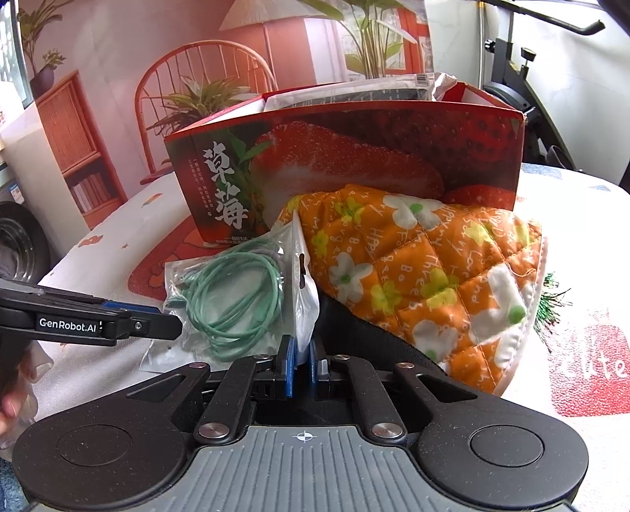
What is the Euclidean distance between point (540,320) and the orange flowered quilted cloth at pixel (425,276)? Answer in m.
0.111 m
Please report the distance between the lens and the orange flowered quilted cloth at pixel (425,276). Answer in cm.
15.6 cm
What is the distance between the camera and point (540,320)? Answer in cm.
16.1 cm
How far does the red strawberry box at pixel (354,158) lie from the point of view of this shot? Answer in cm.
20.0 cm
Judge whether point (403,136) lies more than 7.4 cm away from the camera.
Yes
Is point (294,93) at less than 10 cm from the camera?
No
